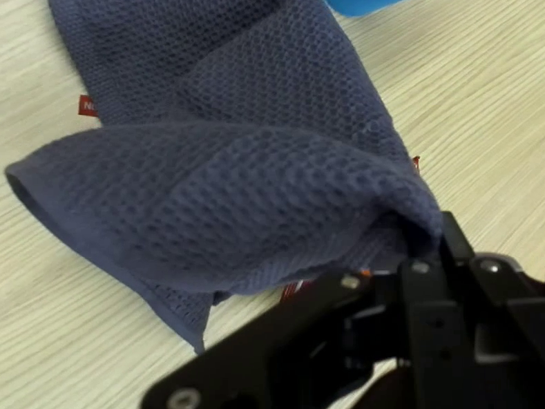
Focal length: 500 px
What is the distance between the camera and the spot at (51, 58)? I need it in meters. Leave out the unit.
0.344
What's nearer the camera in this picture, the spot at (380, 28) or the spot at (21, 258)?
spot at (21, 258)
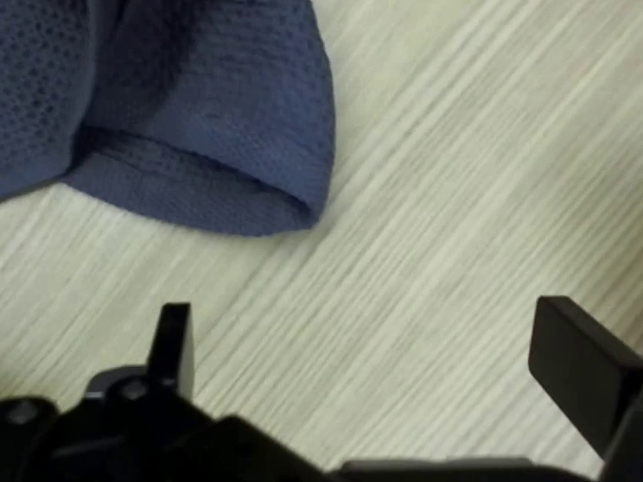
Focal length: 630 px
What is the distance between the camera and the dark blue cloth at (204, 121)? I need it in meters. Leave out the unit.
0.234
What's nearer the camera in this picture, the spot at (252, 293) or the spot at (82, 447)?
spot at (82, 447)
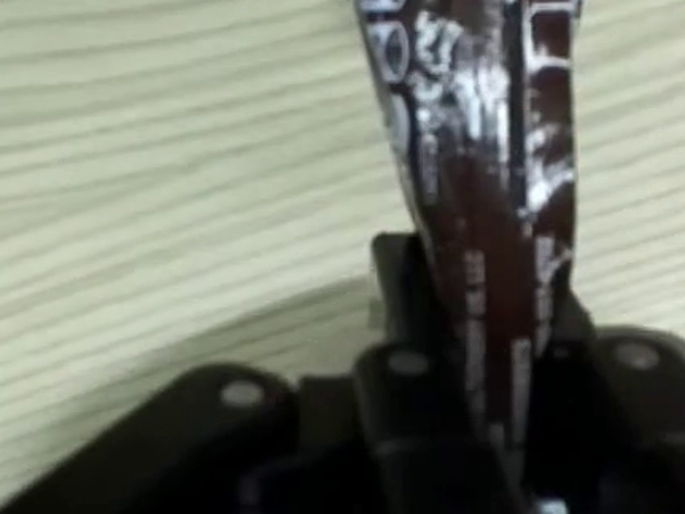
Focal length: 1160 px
What is the distance between the camera and the dark brown wrapped bar at (474, 24)? I need it in meters. Leave out the unit.
0.129
What's nearer the camera in this picture, the spot at (361, 159) or the spot at (681, 406)?
spot at (681, 406)
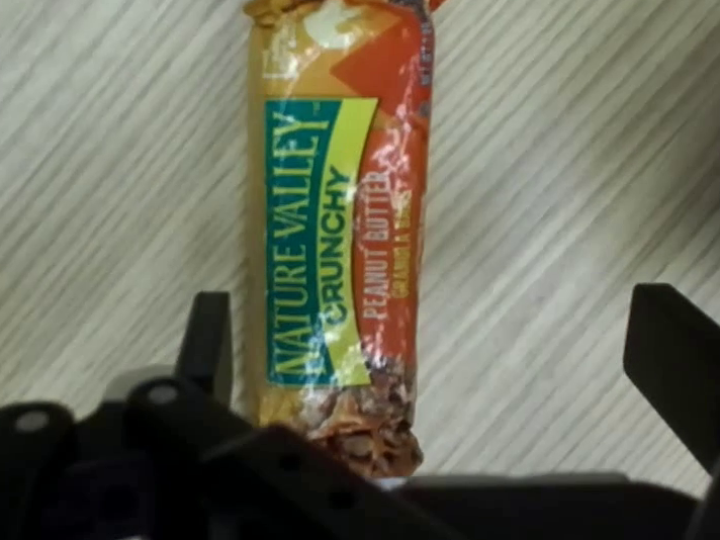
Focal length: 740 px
What is the distance between the camera and the spot at (601, 160)? I need it in meters. Leave out the unit.
0.204
What's nearer the camera in this picture, the Nature Valley granola bar at (335, 180) or the spot at (671, 448)?
Nature Valley granola bar at (335, 180)
